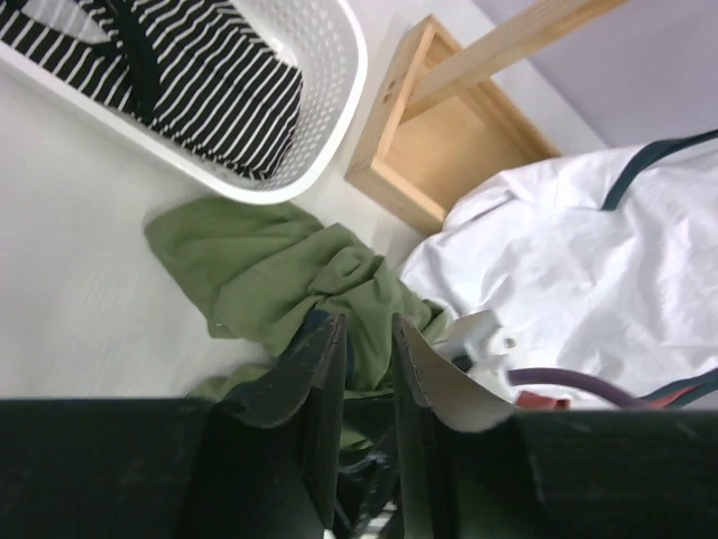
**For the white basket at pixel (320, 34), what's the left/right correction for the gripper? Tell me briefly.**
50 mm to the left, more or less.

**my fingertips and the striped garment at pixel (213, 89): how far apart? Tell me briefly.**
The gap is 324 mm.

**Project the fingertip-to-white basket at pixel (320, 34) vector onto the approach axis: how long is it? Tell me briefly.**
Something like 382 mm.

